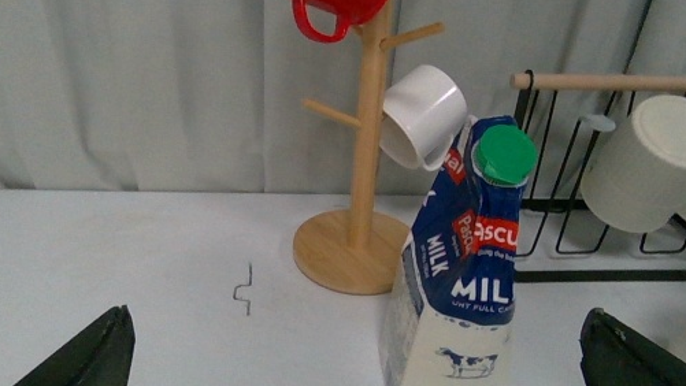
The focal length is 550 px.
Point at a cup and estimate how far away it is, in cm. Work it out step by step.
Position in the image: (423, 107)
Edge pixels: (395, 160), (444, 73)
Apparent size = √((444 − 395)² + (160 − 73)²) = 100 px
Actual size ≈ 8.9 cm
Depth = focal length × actual size / apparent size = 550 × 8.9 / 100 = 49.0 cm
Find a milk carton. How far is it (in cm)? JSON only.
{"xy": [444, 345], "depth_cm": 31.9}
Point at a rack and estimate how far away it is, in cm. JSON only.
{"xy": [615, 89], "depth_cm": 47.9}
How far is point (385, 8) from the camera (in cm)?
39.8
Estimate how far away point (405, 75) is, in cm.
48.3
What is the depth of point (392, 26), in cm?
49.6
